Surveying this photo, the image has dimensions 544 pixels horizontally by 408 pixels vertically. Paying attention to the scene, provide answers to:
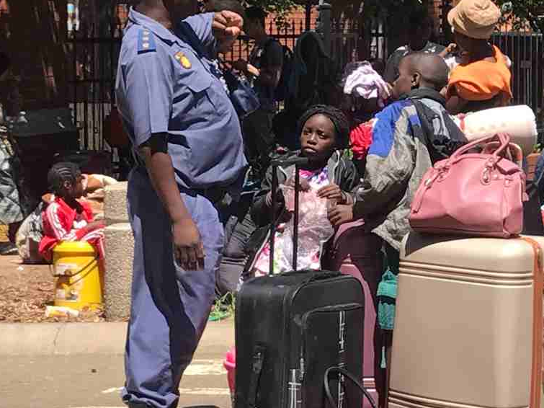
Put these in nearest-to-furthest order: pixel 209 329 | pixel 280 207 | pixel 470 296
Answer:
pixel 470 296 → pixel 280 207 → pixel 209 329

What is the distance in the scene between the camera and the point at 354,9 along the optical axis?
20.8m

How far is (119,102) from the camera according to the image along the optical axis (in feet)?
18.7

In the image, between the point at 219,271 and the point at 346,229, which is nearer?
the point at 346,229

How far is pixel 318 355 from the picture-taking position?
17.0ft

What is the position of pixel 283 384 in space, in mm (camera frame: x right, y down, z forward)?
(41, 637, 5117)

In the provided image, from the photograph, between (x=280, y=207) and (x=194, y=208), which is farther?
(x=280, y=207)

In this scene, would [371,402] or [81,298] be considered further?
[81,298]

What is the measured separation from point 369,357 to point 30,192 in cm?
803

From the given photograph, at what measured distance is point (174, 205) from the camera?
18.0ft

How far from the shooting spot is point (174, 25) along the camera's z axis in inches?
233

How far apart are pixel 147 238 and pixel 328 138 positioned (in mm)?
1730

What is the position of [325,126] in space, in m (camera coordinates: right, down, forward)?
(0.27, -0.39, 7.21)

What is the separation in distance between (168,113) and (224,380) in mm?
2480

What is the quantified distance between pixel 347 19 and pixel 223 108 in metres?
10.4

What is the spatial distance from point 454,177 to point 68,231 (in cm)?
552

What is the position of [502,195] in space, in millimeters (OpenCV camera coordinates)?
(828, -30, 5170)

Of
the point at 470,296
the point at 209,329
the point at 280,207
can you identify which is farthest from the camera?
the point at 209,329

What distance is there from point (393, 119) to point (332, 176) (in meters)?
1.41

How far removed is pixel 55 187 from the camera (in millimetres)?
10571

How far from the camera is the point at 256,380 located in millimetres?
5171

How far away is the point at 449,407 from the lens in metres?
5.21

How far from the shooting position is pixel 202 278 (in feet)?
18.7
